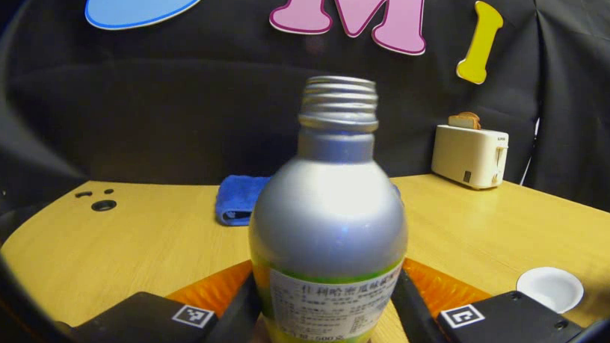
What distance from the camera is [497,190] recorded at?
46.5 centimetres

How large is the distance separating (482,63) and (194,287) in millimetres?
768

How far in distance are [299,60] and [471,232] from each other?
0.426 m

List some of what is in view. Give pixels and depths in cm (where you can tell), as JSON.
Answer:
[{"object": "water bottle", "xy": [329, 229]}, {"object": "wooden table", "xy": [150, 243], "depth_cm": 24.7}, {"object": "teacup", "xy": [550, 289]}]

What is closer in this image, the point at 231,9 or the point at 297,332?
the point at 297,332

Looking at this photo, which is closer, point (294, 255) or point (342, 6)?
point (294, 255)

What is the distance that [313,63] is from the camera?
1.270 ft

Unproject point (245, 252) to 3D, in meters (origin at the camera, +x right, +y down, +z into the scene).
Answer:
(-0.070, 0.107, 0.260)

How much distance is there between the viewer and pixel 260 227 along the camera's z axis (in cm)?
8.8

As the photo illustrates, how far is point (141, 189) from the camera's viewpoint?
1.331 ft

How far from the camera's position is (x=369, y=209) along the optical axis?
0.262 feet

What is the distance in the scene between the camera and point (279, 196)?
8.7 cm

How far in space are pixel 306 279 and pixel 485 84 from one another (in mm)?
735

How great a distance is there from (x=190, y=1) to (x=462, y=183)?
0.752 m

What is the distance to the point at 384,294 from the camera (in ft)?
0.294

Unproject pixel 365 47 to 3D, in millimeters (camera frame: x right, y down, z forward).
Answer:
(108, -265, 390)

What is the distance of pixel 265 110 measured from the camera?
16.09 inches

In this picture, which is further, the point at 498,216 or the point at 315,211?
the point at 498,216
